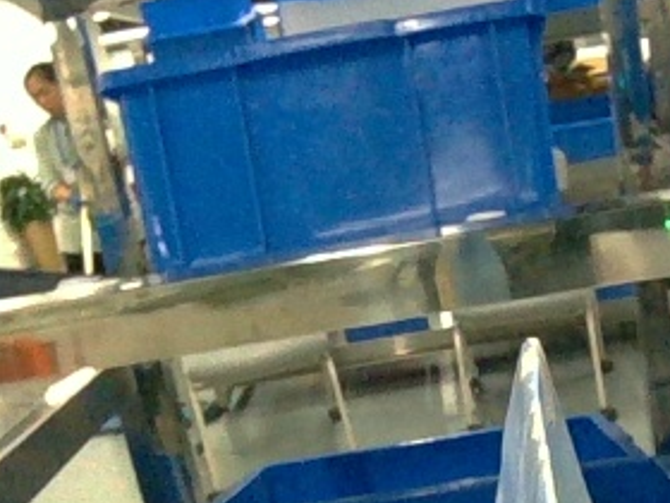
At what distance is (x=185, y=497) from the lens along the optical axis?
4.158 feet

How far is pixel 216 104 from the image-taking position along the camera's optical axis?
2.559 feet

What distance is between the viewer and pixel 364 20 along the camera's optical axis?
0.771 meters

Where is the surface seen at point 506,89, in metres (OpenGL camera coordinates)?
(0.131, 0.123, -0.751)

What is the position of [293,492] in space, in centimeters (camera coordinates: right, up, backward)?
(-5.5, -31.1, -123.7)

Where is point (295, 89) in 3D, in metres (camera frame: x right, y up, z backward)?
(-0.029, 0.122, -0.771)

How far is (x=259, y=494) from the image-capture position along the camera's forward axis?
1.198m

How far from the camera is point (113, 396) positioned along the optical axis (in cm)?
120.6

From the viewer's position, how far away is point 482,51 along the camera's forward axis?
0.754 meters

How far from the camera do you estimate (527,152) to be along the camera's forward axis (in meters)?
0.754

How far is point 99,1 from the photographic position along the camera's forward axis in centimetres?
118.7

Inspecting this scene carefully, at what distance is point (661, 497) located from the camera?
2.725ft
